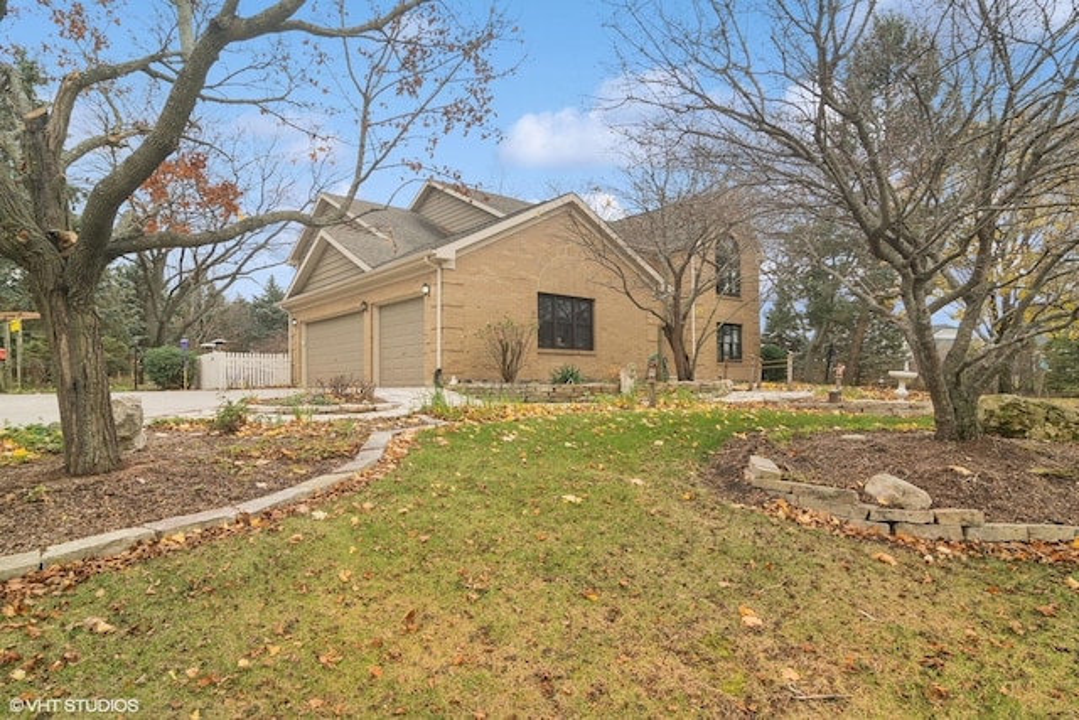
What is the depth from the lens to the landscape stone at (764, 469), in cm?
500.4
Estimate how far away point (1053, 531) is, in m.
4.199
